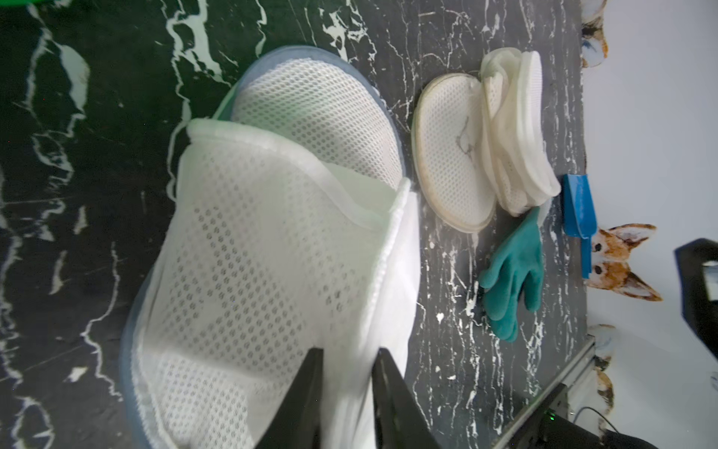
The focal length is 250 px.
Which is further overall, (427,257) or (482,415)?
(482,415)

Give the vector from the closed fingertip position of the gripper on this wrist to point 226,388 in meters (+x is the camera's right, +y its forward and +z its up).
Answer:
(-0.058, 0.021, -0.022)

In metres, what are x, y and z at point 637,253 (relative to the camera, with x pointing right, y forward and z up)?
(0.602, 0.527, -0.066)

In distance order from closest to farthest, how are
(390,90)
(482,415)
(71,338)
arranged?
(71,338) < (390,90) < (482,415)

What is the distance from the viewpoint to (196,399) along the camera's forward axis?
0.119 m

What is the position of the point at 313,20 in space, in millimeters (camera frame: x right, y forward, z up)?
(-28, 186, 138)

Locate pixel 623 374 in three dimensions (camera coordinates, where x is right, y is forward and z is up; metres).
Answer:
(0.601, 0.552, -0.319)

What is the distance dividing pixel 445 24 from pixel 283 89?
0.223 metres

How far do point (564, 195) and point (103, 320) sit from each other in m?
0.620

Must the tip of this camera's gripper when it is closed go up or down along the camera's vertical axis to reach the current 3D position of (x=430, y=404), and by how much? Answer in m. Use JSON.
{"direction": "down", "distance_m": 0.130}

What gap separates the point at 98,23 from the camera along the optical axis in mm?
122

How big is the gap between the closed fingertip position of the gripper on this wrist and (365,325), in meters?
0.024

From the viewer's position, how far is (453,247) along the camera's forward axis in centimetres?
28.2

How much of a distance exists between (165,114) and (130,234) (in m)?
0.063

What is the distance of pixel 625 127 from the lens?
527 mm

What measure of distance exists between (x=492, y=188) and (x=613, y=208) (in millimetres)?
468

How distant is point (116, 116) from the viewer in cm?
12.6

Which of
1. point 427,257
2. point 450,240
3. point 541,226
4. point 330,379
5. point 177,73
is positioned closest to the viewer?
point 330,379

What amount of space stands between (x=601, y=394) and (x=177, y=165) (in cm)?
90.8

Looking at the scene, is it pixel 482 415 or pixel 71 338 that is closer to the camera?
pixel 71 338

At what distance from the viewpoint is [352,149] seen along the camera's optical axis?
0.582 ft

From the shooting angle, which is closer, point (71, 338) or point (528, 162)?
point (71, 338)

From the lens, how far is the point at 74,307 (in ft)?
0.390

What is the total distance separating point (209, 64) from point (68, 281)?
0.127 m

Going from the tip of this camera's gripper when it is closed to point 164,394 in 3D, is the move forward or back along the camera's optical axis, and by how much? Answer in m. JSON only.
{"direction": "forward", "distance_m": 0.024}

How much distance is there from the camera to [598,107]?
558 mm

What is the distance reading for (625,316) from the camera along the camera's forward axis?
54.6cm
